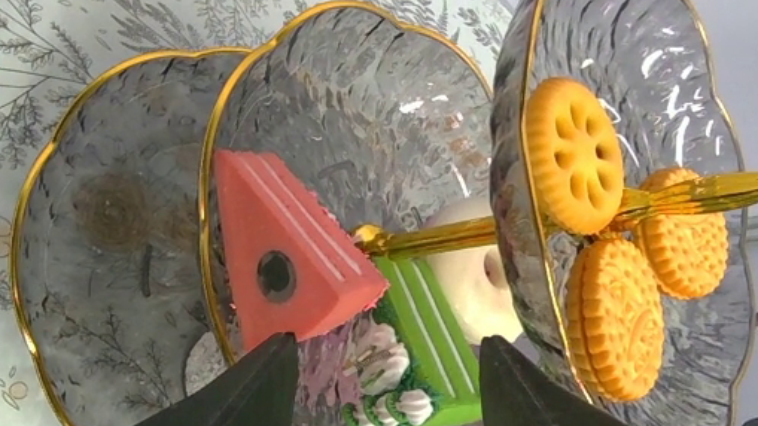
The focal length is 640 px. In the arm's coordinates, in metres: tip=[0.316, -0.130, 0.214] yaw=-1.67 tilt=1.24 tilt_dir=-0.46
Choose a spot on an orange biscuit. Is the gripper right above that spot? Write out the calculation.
Orange biscuit: pixel (682, 242)
Going straight down, the gripper lands at: (72, 376)
Gap right in the image ~ 0.112 m
Gap up in the image ~ 0.042 m
Image right, in the arm's axes = (cos(yaw), sin(yaw)) = (cos(-1.67), sin(-1.67)) = (-0.099, -0.995)
Image up, in the arm's axes = (-sin(yaw), cos(yaw)) = (0.995, -0.099)
Move = gap right * image right + gap up * image up = 0.112 * (-0.099, -0.995) + 0.042 * (0.995, -0.099) = (0.031, -0.116) m
Target = tip + move = (0.316, -0.130) + (0.031, -0.116) = (0.347, -0.246) m
Length of the move = sqrt(0.031**2 + (-0.116)**2) = 0.120 m
Lined up (within 0.02 m)? 0.120 >= 0.02, so no
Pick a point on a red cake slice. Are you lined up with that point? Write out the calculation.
Red cake slice: pixel (306, 282)
Going straight down, the gripper lands at: (72, 376)
Gap right in the image ~ 0.018 m
Gap up in the image ~ 0.027 m
Image right, in the arm's axes = (cos(yaw), sin(yaw)) = (cos(-1.67), sin(-1.67)) = (-0.099, -0.995)
Image up, in the arm's axes = (-sin(yaw), cos(yaw)) = (0.995, -0.099)
Move = gap right * image right + gap up * image up = 0.018 * (-0.099, -0.995) + 0.027 * (0.995, -0.099) = (0.025, -0.021) m
Target = tip + move = (0.316, -0.130) + (0.025, -0.021) = (0.341, -0.151) m
Length of the move = sqrt(0.025**2 + (-0.021)**2) = 0.033 m
Lined up (within 0.02 m)? 0.033 >= 0.02, so no
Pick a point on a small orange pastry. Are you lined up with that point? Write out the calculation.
Small orange pastry: pixel (569, 133)
Going straight down, the gripper lands at: (72, 376)
Gap right in the image ~ 0.044 m
Gap up in the image ~ 0.061 m
Image right, in the arm's axes = (cos(yaw), sin(yaw)) = (cos(-1.67), sin(-1.67)) = (-0.099, -0.995)
Image up, in the arm's axes = (-sin(yaw), cos(yaw)) = (0.995, -0.099)
Move = gap right * image right + gap up * image up = 0.044 * (-0.099, -0.995) + 0.061 * (0.995, -0.099) = (0.056, -0.050) m
Target = tip + move = (0.316, -0.130) + (0.056, -0.050) = (0.372, -0.180) m
Length of the move = sqrt(0.056**2 + (-0.050)**2) = 0.075 m
Lined up (within 0.02 m)? 0.075 >= 0.02, so no
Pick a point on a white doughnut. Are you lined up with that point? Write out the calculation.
White doughnut: pixel (468, 271)
Going straight down, the gripper lands at: (72, 376)
Gap right in the image ~ 0.111 m
Gap up in the image ~ 0.045 m
Image right, in the arm's axes = (cos(yaw), sin(yaw)) = (cos(-1.67), sin(-1.67)) = (-0.099, -0.995)
Image up, in the arm's axes = (-sin(yaw), cos(yaw)) = (0.995, -0.099)
Move = gap right * image right + gap up * image up = 0.111 * (-0.099, -0.995) + 0.045 * (0.995, -0.099) = (0.034, -0.115) m
Target = tip + move = (0.316, -0.130) + (0.034, -0.115) = (0.350, -0.245) m
Length of the move = sqrt(0.034**2 + (-0.115)**2) = 0.120 m
Lined up (within 0.02 m)? 0.120 >= 0.02, so no
